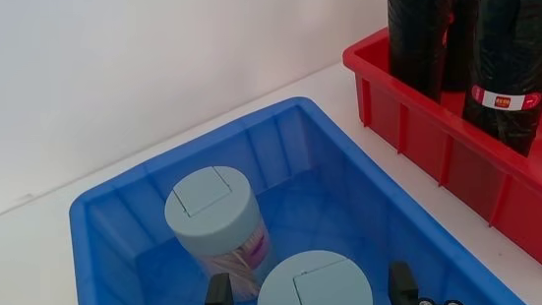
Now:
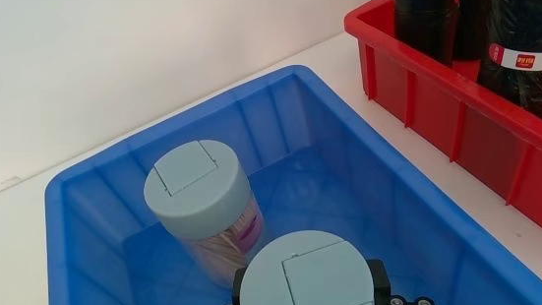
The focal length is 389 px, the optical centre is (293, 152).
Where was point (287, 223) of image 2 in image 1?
[289, 242]
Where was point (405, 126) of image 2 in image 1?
[398, 152]
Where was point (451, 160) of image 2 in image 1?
[439, 185]
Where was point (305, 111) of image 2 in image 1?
[307, 138]
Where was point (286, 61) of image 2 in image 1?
[287, 89]
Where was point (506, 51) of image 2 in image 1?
[486, 93]
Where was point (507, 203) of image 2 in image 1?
[489, 224]
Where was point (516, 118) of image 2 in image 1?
[496, 151]
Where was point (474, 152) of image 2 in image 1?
[460, 178]
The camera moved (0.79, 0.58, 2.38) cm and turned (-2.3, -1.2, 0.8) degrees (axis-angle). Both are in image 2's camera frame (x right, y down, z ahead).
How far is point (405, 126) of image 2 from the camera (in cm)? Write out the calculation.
Match in image 1: (398, 152)
Lens distortion: small
Without the rotation = (398, 152) rotated by (2.3, 1.2, -0.8) degrees = (407, 135)
Parallax in y = 135 - 126 = 9 px, too small to triangulate
Depth: about 29.7 cm
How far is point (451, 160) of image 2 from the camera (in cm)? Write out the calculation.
Match in image 1: (439, 185)
Lens distortion: small
Without the rotation = (439, 185) rotated by (2.3, 1.2, -0.8) degrees = (448, 167)
Parallax in y = 167 - 160 = 7 px, too small to triangulate
Depth: about 26.6 cm
